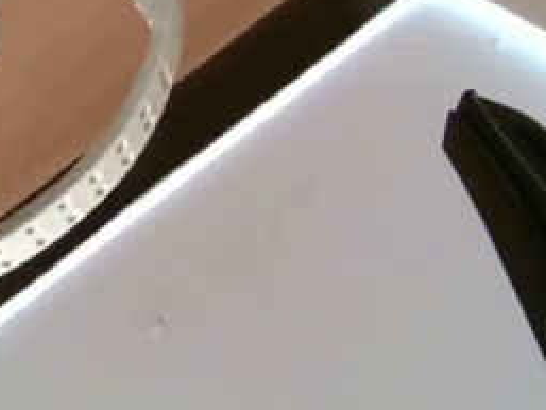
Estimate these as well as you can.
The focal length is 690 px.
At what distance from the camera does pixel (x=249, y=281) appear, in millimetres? Maybe 599 millimetres.
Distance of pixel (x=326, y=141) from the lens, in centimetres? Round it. Approximately 65 centimetres.
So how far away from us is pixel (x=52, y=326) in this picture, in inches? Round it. It's about 24 inches away.
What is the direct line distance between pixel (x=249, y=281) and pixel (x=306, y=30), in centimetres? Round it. About 26 centimetres.
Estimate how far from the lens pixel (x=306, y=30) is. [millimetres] Roughly 689 millimetres from the viewpoint.
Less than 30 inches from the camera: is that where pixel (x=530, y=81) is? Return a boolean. true
